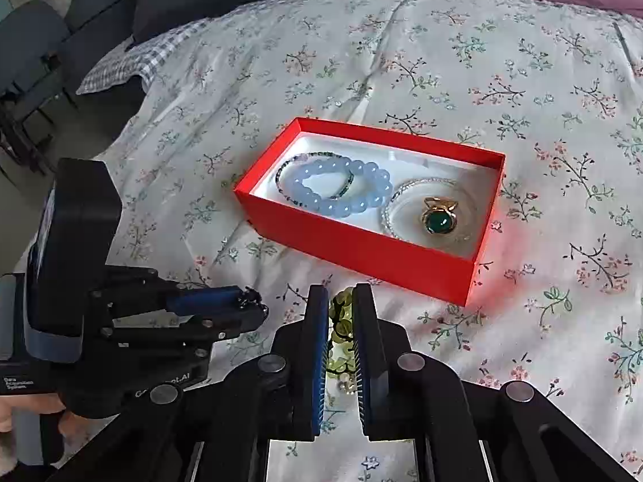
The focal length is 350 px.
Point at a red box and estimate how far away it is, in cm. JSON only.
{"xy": [411, 266], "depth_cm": 21.0}
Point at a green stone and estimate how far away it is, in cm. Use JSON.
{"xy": [439, 222], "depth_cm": 21.2}
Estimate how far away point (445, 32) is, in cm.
38.4
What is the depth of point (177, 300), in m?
0.208
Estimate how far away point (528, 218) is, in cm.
24.5
